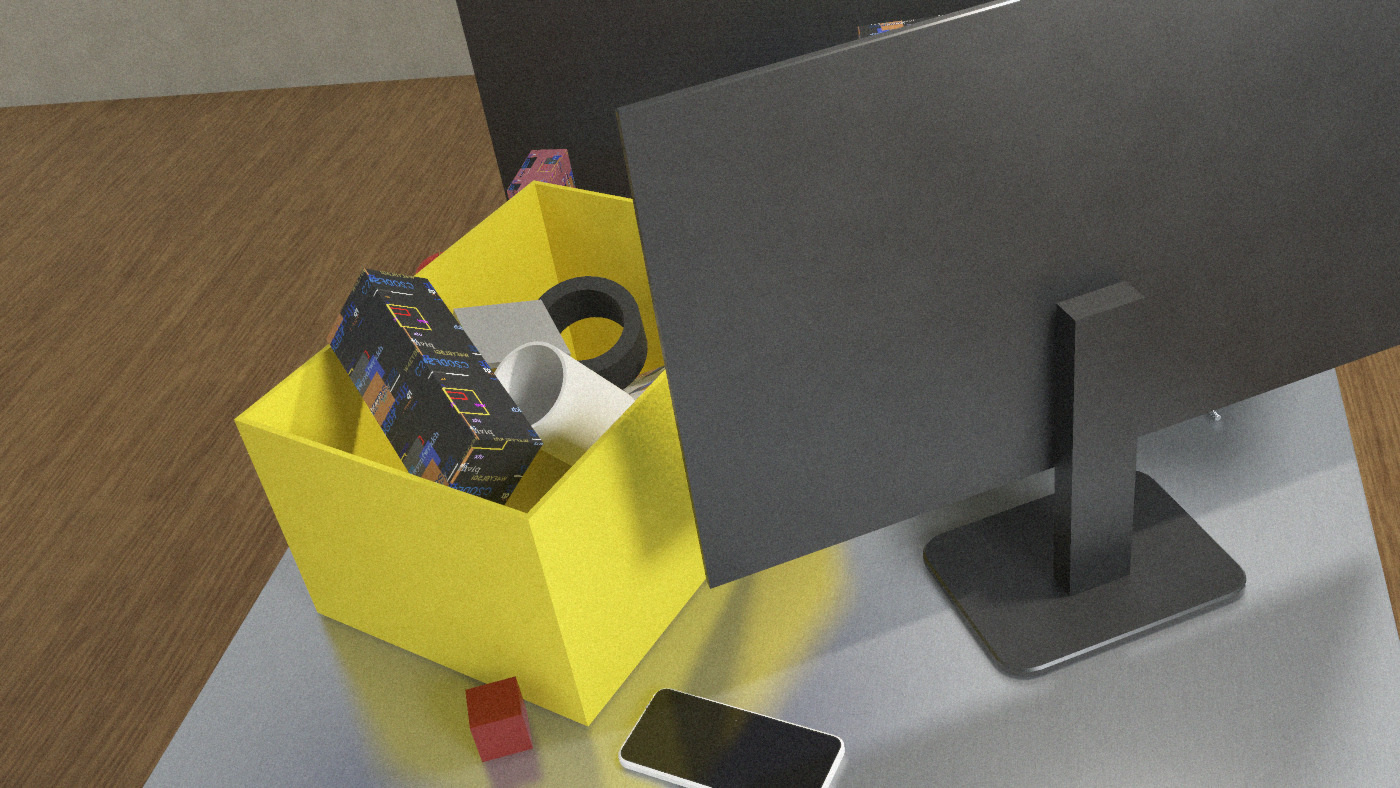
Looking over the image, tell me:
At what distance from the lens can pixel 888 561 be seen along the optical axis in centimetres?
121.2

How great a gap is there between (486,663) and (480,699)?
0.158 feet

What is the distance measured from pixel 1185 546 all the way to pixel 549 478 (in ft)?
1.897

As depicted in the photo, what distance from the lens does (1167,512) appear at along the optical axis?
119.7cm

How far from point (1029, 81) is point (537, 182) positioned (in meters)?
0.609

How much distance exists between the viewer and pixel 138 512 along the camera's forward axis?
116.72 inches

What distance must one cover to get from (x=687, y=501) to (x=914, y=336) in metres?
0.282

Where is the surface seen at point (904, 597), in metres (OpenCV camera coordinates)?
(0.170, 0.169, 1.176)

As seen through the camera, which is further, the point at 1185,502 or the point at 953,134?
the point at 1185,502

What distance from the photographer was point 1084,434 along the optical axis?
1040 mm

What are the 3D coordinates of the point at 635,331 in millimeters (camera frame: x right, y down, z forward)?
(-58, -57, 1284)

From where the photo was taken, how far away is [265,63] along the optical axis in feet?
15.186

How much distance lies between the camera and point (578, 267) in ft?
4.640

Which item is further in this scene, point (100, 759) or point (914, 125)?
point (100, 759)

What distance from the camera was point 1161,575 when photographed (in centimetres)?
114.2

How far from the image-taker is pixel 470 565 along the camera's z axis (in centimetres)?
106.2

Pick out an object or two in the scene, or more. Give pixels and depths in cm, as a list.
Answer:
- monitor [1015,284]: 97.6 cm
- tile [508,328]: 126.2 cm

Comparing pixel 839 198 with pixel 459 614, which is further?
pixel 459 614
